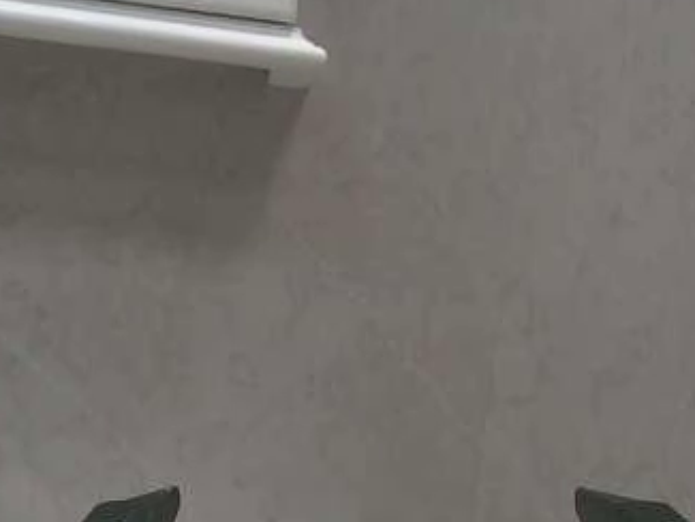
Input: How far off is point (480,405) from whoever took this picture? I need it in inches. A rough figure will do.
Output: around 25 inches
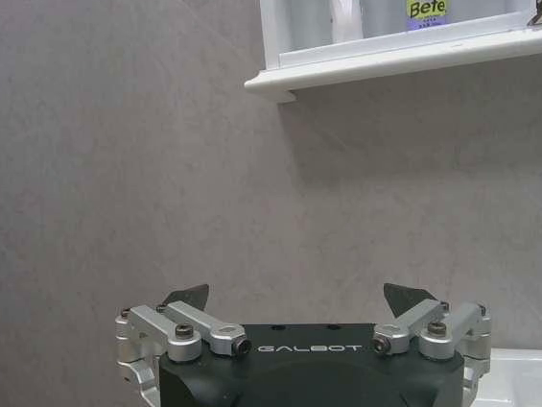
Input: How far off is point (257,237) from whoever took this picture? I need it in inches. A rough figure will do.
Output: around 23 inches
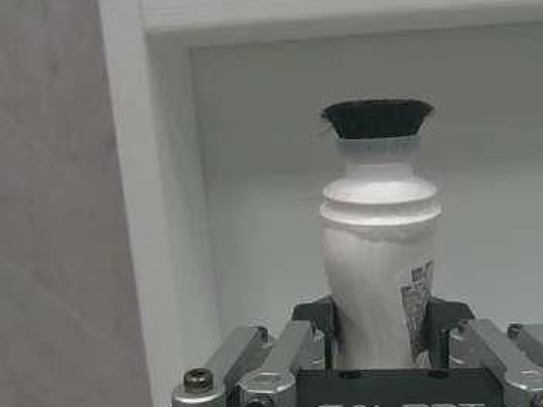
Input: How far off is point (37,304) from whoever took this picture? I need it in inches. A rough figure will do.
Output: around 16 inches
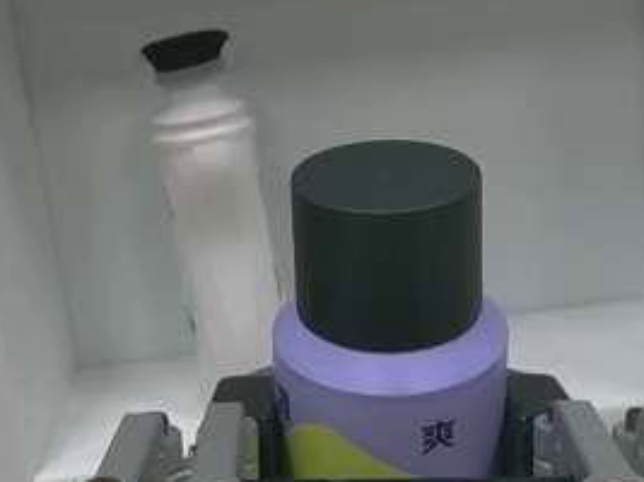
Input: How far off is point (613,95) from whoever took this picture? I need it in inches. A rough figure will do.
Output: around 16 inches
